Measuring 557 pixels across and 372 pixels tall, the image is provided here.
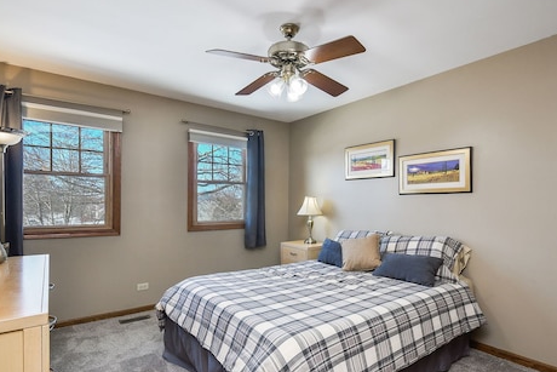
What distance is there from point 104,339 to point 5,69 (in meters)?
2.71

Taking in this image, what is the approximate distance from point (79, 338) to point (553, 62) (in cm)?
473

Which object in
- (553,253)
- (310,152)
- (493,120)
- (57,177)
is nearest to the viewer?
(553,253)

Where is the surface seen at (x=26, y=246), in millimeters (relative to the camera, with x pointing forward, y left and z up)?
(3306, 2447, -601)

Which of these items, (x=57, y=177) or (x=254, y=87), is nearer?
(x=254, y=87)

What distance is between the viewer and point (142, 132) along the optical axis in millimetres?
3989

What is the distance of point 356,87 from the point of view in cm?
374

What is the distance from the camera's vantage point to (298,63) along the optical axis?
2.42m

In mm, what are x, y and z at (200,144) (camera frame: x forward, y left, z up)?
(4461, 1017, 531)

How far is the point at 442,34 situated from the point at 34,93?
12.3 ft

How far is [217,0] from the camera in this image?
7.29 ft

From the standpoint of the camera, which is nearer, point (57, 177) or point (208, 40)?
point (208, 40)

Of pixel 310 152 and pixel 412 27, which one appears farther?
pixel 310 152

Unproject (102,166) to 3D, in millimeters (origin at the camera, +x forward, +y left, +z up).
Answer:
(3807, 1954, 204)

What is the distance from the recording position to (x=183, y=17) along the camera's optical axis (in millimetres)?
2426

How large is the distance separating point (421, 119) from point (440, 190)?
0.79 meters

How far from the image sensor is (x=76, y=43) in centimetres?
286

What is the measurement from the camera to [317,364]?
1.64 m

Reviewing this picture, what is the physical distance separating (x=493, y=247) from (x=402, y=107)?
68.0 inches

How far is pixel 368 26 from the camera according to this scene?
8.06 feet

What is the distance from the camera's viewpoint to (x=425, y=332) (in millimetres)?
2215

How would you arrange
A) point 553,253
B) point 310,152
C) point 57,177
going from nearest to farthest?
point 553,253 → point 57,177 → point 310,152

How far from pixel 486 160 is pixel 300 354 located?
246 centimetres
